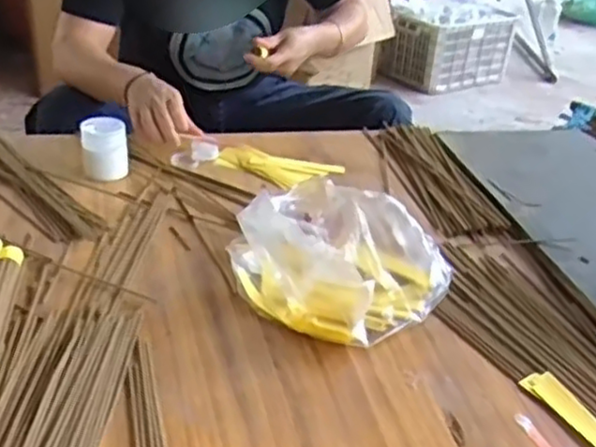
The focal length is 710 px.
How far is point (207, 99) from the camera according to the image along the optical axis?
1330 millimetres

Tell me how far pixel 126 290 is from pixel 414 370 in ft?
0.968

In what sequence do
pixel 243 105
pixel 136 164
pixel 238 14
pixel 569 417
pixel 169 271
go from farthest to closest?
pixel 243 105 → pixel 238 14 → pixel 136 164 → pixel 169 271 → pixel 569 417

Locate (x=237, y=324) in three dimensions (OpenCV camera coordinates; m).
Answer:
(-0.059, 0.100, 0.695)

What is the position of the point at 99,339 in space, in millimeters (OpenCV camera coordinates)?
(-179, 105, 646)

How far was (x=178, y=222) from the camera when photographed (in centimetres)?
83.9

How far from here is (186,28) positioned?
1.250m

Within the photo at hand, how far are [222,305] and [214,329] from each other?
39 millimetres

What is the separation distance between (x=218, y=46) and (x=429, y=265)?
27.15 inches

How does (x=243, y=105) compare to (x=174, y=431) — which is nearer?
(x=174, y=431)

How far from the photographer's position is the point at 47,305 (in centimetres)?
68.6

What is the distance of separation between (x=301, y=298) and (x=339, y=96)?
749 mm

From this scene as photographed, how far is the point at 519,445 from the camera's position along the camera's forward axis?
57.9 centimetres

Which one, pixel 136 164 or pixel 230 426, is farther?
pixel 136 164

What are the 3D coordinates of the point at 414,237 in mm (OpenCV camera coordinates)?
(127, 15, 766)

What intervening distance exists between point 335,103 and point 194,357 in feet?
2.578

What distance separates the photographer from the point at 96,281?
0.726 metres

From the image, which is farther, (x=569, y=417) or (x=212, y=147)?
(x=212, y=147)

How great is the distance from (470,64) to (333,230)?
6.414 ft

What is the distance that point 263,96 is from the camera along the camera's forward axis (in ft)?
4.683

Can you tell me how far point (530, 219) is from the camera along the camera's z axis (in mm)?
869

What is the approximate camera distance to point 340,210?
2.667 feet

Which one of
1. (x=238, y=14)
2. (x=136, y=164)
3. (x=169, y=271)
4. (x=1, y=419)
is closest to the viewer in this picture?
(x=1, y=419)
